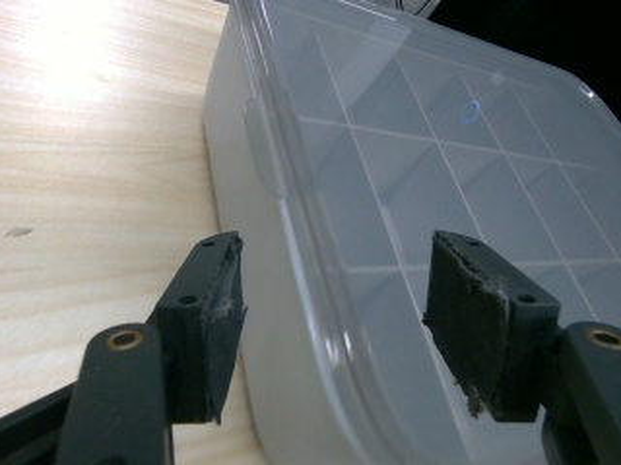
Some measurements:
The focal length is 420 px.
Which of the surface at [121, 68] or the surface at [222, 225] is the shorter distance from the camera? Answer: The surface at [222, 225] is nearer.
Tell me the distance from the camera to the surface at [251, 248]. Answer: About 175 millimeters.
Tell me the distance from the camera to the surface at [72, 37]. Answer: Its depth is about 232 millimeters.
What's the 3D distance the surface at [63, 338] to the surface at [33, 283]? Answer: It comes to 25 millimeters.
